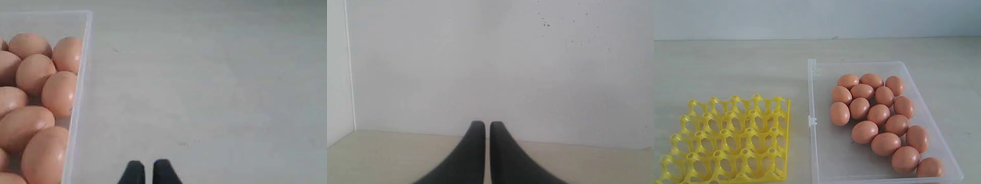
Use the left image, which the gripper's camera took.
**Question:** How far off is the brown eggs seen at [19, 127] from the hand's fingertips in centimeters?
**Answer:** 20.8 centimetres

